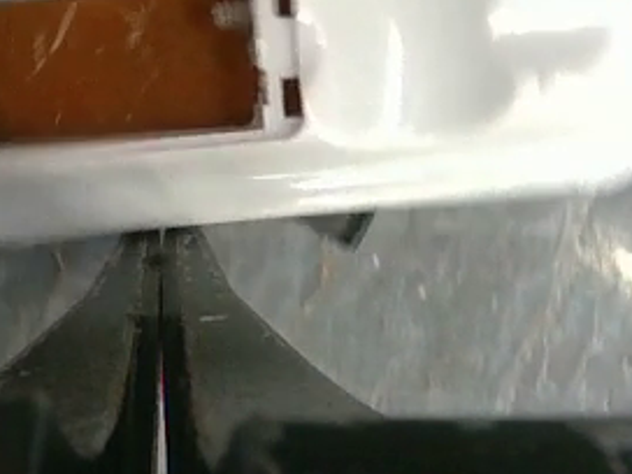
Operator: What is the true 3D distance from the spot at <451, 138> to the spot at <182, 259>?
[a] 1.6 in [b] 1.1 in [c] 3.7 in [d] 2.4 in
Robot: a
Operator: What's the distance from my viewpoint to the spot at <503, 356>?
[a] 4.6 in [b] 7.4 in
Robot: b
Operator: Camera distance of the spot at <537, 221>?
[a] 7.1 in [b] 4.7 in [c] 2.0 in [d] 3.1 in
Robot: a
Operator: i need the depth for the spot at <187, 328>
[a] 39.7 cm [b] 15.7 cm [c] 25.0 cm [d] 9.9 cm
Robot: d
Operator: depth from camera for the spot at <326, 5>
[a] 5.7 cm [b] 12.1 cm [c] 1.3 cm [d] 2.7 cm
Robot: b
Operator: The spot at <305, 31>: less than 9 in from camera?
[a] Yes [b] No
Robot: a
